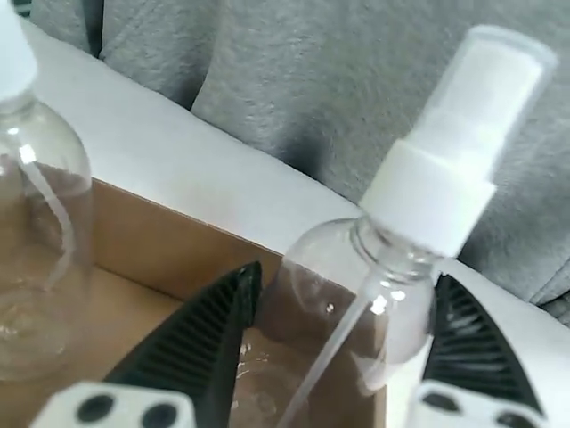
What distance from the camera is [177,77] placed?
1.096 ft

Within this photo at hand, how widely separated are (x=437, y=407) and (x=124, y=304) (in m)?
0.162

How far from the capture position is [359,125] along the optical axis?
11.44 inches

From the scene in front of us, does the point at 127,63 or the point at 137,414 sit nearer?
the point at 137,414

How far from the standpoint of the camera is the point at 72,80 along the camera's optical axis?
1.009ft

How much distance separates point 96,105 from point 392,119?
215 mm

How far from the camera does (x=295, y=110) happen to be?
30.2 centimetres

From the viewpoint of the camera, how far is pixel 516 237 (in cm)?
28.3

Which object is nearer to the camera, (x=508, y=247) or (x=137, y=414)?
(x=137, y=414)

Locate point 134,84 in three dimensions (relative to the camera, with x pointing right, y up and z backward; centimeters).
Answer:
(-13.2, 10.8, -33.6)

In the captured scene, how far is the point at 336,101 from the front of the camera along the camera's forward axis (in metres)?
0.287

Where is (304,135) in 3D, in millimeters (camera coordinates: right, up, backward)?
(9, 62, -313)

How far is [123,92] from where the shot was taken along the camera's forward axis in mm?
321

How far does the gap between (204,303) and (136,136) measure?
0.714 ft

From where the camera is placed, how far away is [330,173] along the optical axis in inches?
12.77

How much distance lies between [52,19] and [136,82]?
94mm

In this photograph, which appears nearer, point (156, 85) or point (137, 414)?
point (137, 414)

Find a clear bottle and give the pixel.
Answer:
(326, 302)
